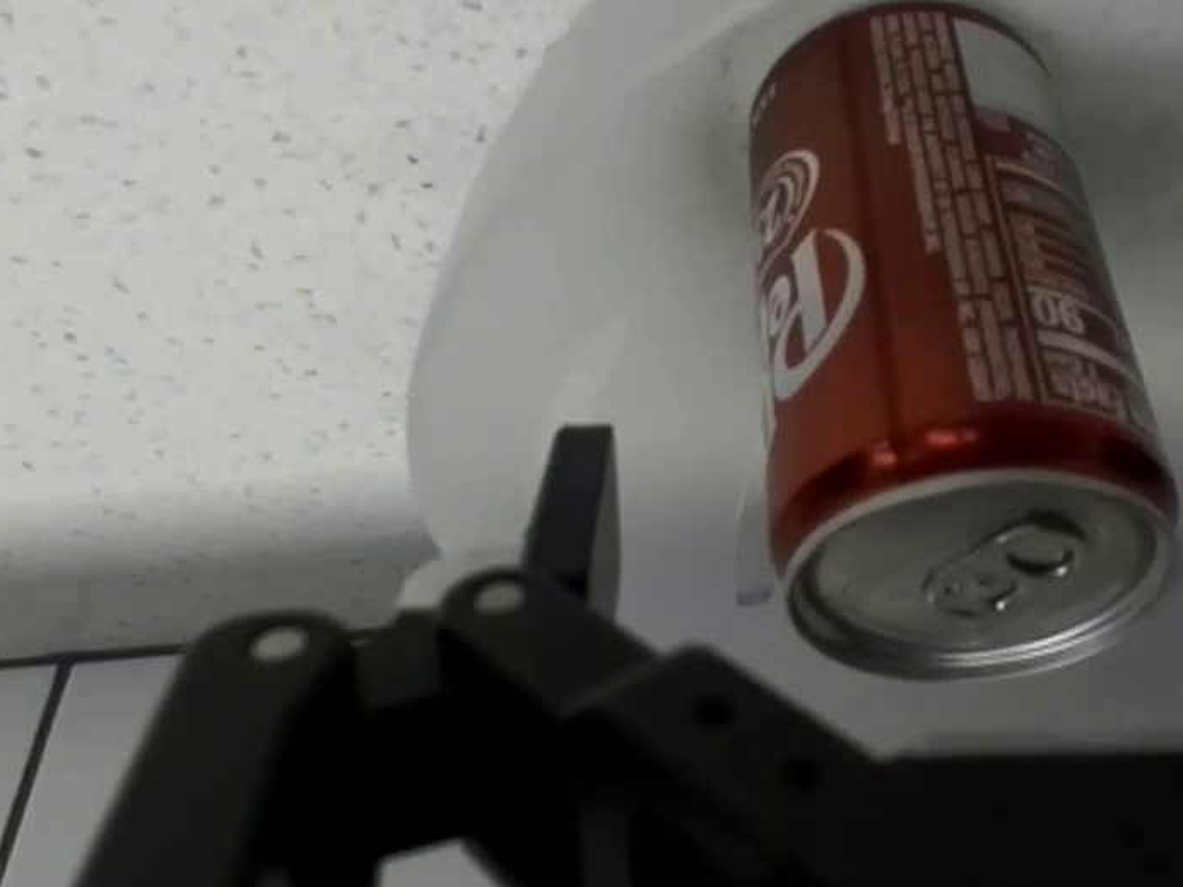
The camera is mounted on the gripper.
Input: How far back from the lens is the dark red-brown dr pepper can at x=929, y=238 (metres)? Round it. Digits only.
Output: 0.18
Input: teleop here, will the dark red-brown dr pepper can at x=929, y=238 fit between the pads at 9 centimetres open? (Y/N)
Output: Y
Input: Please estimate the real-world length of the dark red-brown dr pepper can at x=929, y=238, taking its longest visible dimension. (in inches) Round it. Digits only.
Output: 4
